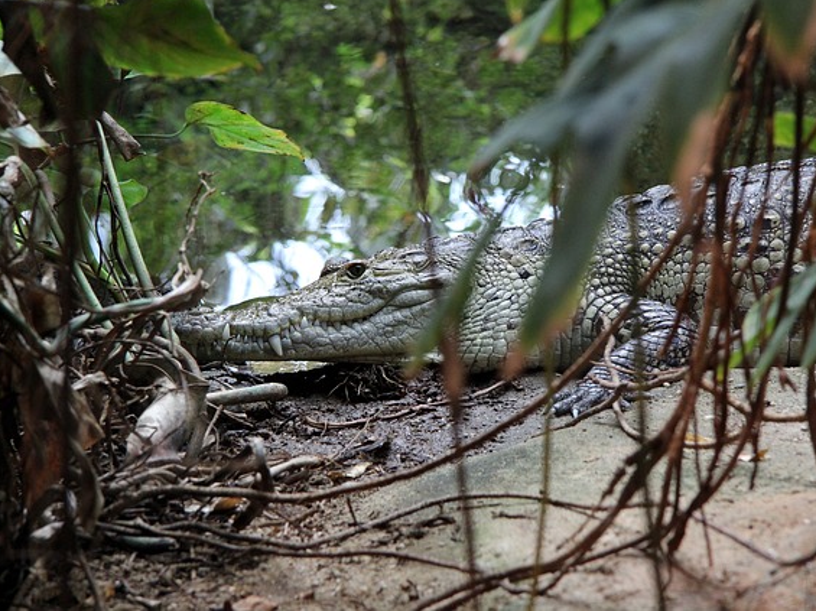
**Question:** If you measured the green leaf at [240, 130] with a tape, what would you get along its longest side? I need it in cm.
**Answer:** 15.9 cm.

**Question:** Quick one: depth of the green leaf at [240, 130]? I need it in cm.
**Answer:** 173.7 cm.

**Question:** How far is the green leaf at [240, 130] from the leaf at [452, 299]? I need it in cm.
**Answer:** 75.1 cm.

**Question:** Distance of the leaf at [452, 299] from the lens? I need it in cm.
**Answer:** 106.9 cm.

